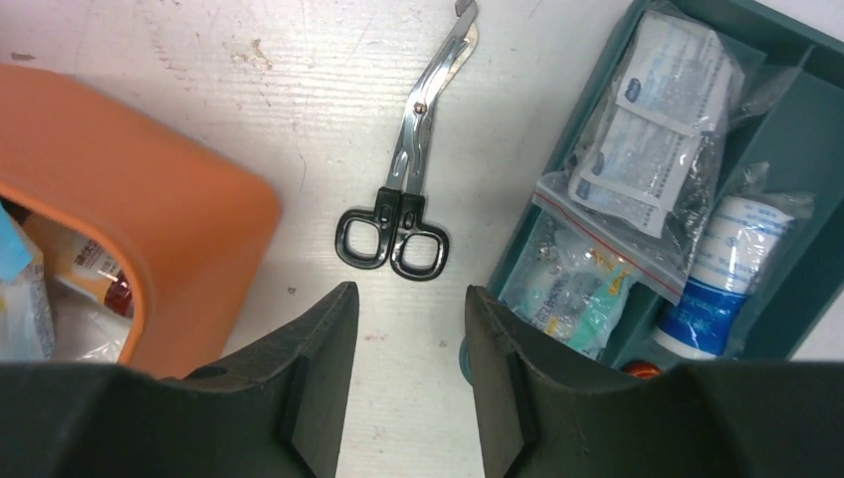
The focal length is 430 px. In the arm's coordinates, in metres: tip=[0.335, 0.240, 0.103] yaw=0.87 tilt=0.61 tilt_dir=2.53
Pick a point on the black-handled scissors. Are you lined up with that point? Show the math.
Black-handled scissors: pixel (394, 216)
Going straight down, the gripper lands at: (422, 229)
Gap right in the image ≈ -0.015 m
Gap up in the image ≈ 0.007 m
Image right, in the arm's axes = (cos(yaw), sin(yaw)) = (cos(0.87), sin(0.87)) = (0.645, 0.764)
Image up, in the arm's axes = (-sin(yaw), cos(yaw)) = (-0.764, 0.645)
Move = gap right × image right + gap up × image up = -0.015 × (0.645, 0.764) + 0.007 × (-0.764, 0.645) = (-0.015, -0.007) m
Target = tip + move = (0.335, 0.240) + (-0.015, -0.007) = (0.320, 0.233) m
Distance to move = √((-0.015)² + (-0.007)²) = 0.017 m
Lined up (within 0.02 m)? 0.017 < 0.02, so yes
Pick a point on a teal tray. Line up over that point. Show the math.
Teal tray: pixel (792, 138)
Going straight down, the gripper lands at: (422, 229)
Gap right in the image ≈ 0.184 m
Gap up in the image ≈ 0.050 m
Image right, in the arm's axes = (cos(yaw), sin(yaw)) = (cos(0.87), sin(0.87)) = (0.645, 0.764)
Image up, in the arm's axes = (-sin(yaw), cos(yaw)) = (-0.764, 0.645)
Move = gap right × image right + gap up × image up = 0.184 × (0.645, 0.764) + 0.050 × (-0.764, 0.645) = (0.080, 0.173) m
Target = tip + move = (0.335, 0.240) + (0.080, 0.173) = (0.415, 0.413) m
Distance to move = √(0.080² + 0.173²) = 0.191 m
Lined up before the move (within 0.02 m)? 0.191 ≥ 0.02, so no
